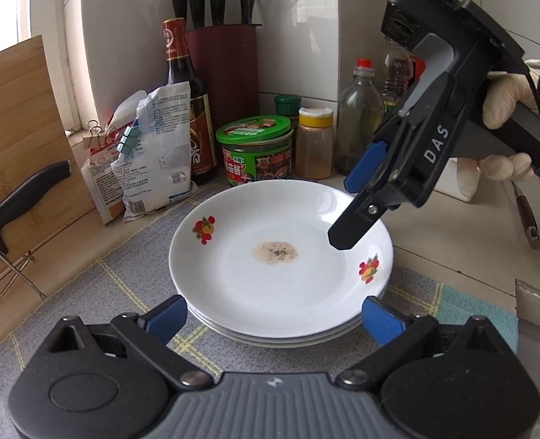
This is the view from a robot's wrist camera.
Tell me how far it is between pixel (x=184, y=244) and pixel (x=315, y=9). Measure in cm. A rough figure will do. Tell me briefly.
approx 37 cm
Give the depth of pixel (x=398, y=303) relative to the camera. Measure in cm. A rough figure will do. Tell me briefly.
21 cm from the camera.
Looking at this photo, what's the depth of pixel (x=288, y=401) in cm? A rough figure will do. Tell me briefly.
Roughly 5 cm from the viewpoint.
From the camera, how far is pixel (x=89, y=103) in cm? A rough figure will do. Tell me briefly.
It's 33 cm away.
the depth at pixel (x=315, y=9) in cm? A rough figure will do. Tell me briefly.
The depth is 31 cm.
